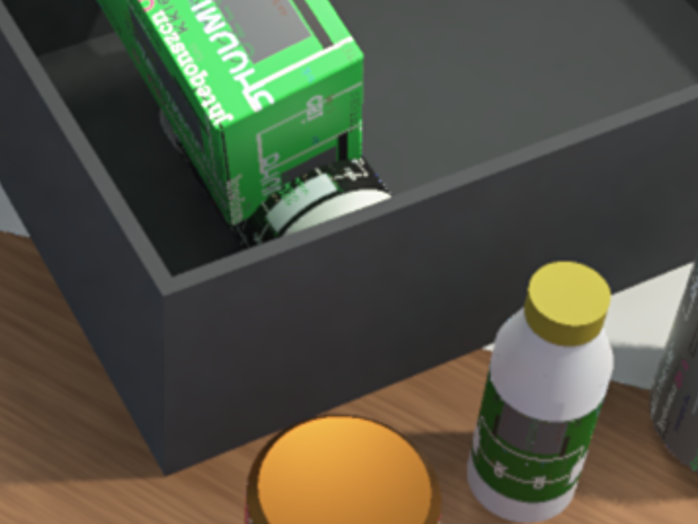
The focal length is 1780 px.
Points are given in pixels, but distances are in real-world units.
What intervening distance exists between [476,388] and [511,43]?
21.9cm

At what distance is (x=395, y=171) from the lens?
0.857 meters

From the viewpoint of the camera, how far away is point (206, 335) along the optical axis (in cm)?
67.9

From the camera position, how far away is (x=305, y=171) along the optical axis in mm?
758

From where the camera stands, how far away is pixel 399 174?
855mm

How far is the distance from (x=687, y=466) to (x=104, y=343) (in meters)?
0.251

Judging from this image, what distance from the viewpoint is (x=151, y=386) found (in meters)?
0.708

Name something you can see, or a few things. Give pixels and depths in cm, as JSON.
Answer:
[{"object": "bottle", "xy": [542, 395], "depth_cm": 67.3}]

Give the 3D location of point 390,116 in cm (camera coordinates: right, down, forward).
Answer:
(2.0, -7.2, 88.0)

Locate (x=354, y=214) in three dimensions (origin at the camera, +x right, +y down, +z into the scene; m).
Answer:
(0.002, -0.018, 0.680)

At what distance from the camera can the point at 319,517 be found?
1.936ft

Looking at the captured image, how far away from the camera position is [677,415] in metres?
0.745

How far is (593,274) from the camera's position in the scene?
66.7cm
